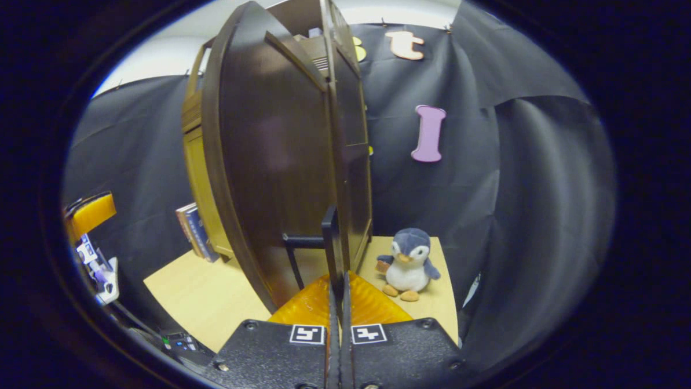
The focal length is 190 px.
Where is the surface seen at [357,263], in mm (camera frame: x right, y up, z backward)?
(34, -221, -492)

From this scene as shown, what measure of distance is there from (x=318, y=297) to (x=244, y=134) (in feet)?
0.427

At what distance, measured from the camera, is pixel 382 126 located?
0.806 m

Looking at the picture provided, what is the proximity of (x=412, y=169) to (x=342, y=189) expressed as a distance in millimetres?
600

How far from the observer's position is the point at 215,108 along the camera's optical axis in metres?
0.077

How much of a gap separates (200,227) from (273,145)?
73.8 cm

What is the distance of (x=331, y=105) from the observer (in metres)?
0.307

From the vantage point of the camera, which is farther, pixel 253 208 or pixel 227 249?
pixel 227 249

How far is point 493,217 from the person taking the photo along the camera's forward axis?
71.1 cm

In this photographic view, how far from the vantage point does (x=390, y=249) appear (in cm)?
68.4

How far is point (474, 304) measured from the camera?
632 mm

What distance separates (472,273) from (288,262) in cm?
116.6

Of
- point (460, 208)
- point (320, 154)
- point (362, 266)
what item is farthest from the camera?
point (460, 208)

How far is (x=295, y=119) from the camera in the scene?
18.6cm

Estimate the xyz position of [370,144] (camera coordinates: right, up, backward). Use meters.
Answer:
(0.121, 0.266, -0.840)

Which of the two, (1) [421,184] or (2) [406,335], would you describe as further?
(1) [421,184]

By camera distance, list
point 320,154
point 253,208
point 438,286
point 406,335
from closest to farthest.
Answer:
point 406,335
point 253,208
point 320,154
point 438,286

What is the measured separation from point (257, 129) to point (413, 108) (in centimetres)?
84.9

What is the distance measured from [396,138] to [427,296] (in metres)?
0.739

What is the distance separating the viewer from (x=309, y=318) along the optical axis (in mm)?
73

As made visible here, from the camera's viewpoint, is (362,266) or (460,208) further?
(460,208)

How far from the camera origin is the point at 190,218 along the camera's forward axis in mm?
554

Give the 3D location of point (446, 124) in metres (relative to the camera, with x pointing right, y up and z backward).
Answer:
(0.489, 0.388, -0.743)
